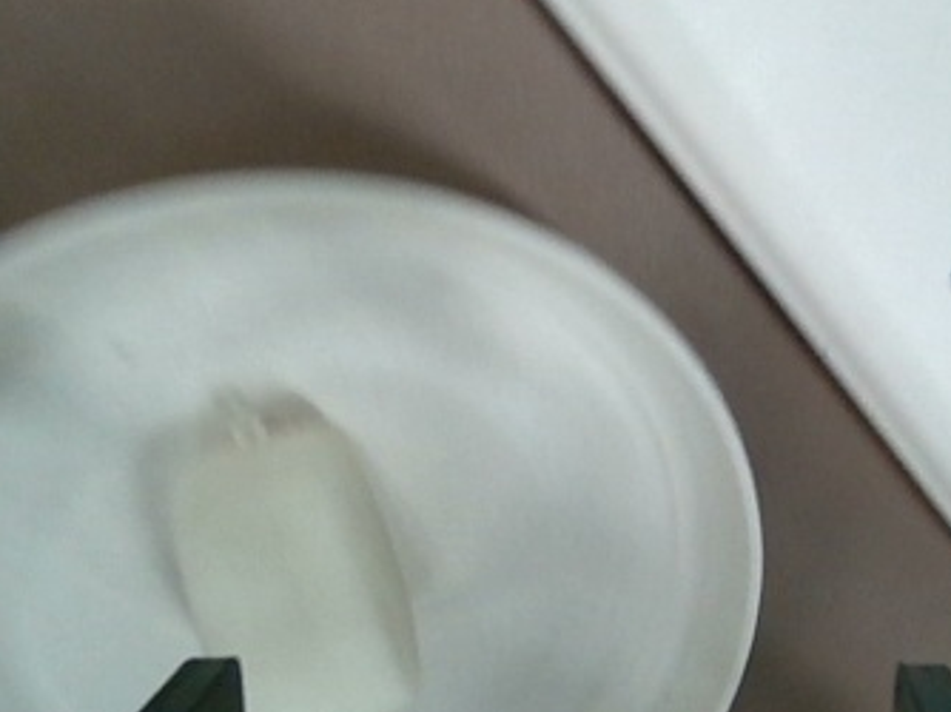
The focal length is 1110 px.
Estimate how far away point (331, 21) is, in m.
0.208
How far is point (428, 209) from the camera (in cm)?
21.4
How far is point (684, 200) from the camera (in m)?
0.242
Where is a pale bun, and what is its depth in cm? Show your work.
Position in the image: (297, 573)
Opposite edges: (185, 599), (389, 527)
Span in the image = sqrt((389 - 185)^2 + (599 - 527)^2) = 216 px
Physical span ≈ 4.5 cm
Depth = focal length * physical span / span in the image = 1110 * 4.5 / 216 = 23.1 cm
